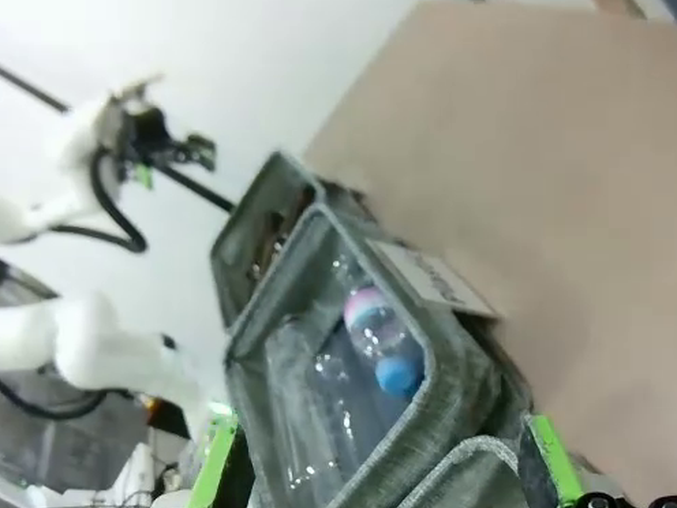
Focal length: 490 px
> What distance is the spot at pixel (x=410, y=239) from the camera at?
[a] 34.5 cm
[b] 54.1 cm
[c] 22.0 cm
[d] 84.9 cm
[b]
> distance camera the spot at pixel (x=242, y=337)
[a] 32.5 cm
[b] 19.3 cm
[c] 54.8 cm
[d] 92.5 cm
[c]
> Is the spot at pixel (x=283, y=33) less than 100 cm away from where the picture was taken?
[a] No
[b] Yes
[a]
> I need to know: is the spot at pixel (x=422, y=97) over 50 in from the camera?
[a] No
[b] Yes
[a]
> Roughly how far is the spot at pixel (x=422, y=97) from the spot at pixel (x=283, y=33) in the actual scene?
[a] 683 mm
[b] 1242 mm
[a]
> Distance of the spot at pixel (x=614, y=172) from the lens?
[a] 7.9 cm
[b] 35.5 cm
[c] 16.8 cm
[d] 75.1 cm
[b]
